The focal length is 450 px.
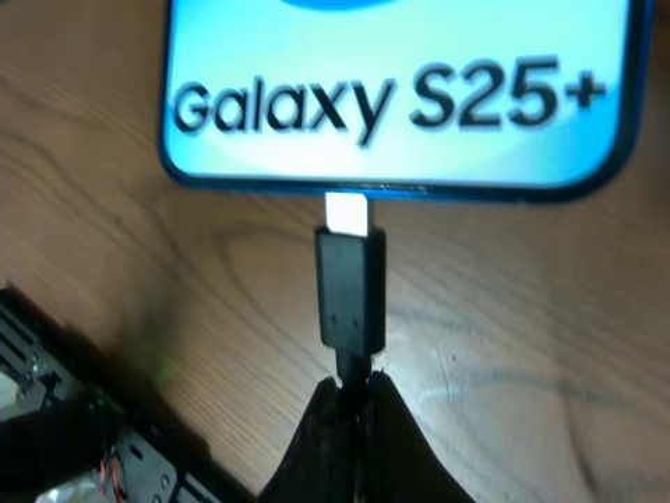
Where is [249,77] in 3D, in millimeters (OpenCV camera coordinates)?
(-14, -28, 74)

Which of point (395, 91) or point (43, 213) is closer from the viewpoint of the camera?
point (395, 91)

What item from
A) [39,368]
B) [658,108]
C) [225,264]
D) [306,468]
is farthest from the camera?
[39,368]

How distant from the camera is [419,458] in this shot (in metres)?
0.063

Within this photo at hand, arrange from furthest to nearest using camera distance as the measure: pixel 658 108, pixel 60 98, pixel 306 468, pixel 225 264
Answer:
pixel 60 98
pixel 225 264
pixel 658 108
pixel 306 468

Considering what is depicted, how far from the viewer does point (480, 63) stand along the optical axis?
0.061 metres

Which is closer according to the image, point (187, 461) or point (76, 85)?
point (187, 461)

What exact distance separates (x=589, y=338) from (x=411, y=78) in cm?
24.0

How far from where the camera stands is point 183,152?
8.0 cm

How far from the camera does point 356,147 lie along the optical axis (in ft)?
0.223

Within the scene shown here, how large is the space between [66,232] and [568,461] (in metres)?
0.459

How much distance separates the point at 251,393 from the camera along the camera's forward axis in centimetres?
34.8

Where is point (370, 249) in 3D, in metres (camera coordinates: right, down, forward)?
(0.007, 0.000, 0.083)

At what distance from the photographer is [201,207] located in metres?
0.370

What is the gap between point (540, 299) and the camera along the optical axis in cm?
26.2

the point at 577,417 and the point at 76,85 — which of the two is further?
the point at 76,85

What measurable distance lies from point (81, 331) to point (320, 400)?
426mm

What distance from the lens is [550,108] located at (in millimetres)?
59

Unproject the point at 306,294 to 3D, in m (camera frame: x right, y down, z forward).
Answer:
(-0.020, 0.031, 0.328)

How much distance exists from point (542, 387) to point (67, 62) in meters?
0.500

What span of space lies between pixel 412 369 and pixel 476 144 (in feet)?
0.825

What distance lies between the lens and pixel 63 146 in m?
0.446
